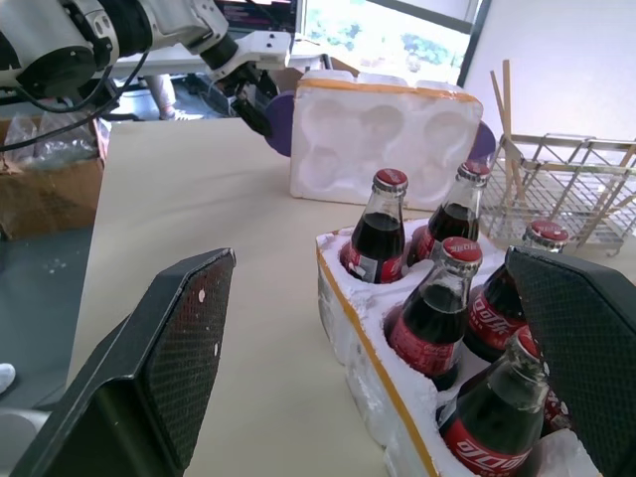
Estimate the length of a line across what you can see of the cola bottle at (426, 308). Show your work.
Real size ≈ 4.4 cm
Opposite edges: (403, 304), (467, 317)
Size in pixels = sqrt((467 - 403)^2 + (317 - 304)^2) = 65 px
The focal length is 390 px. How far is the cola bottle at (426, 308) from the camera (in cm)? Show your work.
Distance from the camera = focal length * real size / size in pixels = 390 * 4.4 / 65 = 26.4 cm
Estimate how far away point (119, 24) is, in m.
0.353
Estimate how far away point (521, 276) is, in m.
0.097
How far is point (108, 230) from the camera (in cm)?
54.0
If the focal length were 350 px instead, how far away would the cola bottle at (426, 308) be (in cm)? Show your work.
Distance from the camera = focal length * real size / size in pixels = 350 * 4.4 / 65 = 23.7 cm
